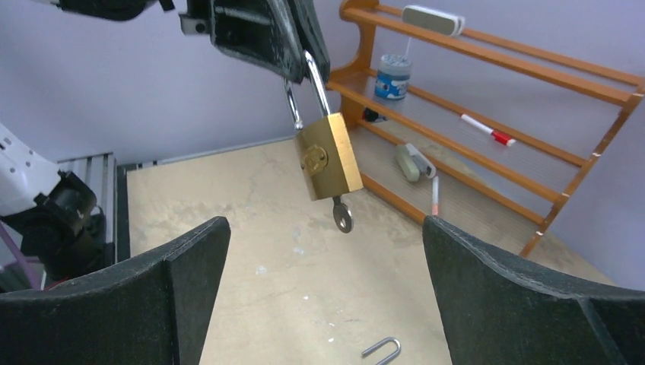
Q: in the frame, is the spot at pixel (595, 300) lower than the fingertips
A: Yes.
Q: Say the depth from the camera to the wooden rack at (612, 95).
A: Maybe 0.391 meters.
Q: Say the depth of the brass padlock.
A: Looks like 0.162 meters.
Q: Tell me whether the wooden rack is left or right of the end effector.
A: Hmm, right.
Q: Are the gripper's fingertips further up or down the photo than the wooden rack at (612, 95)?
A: The gripper's fingertips are further down in the photo.
